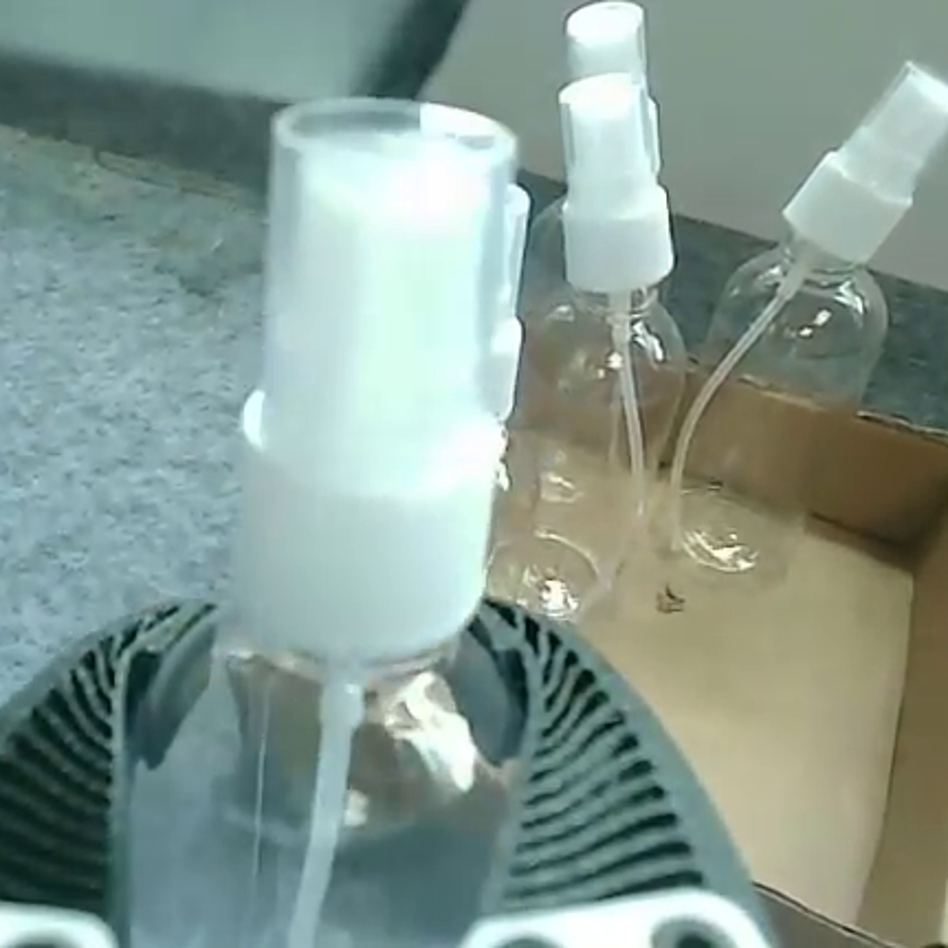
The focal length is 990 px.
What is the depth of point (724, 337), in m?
0.259
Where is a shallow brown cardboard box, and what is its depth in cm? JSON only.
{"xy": [825, 700], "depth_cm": 26.0}
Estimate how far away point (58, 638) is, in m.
0.267
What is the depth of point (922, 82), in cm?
21.2
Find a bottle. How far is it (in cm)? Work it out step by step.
Pixel: (801, 311)
Edge pixels: (718, 309), (872, 368)
Apparent size = √((872 - 718)² + (368 - 309)²) = 165 px
True size ≈ 4.0 cm
Distance from the camera = focal length × true size / apparent size = 990 × 4.0 / 165 = 24.0 cm
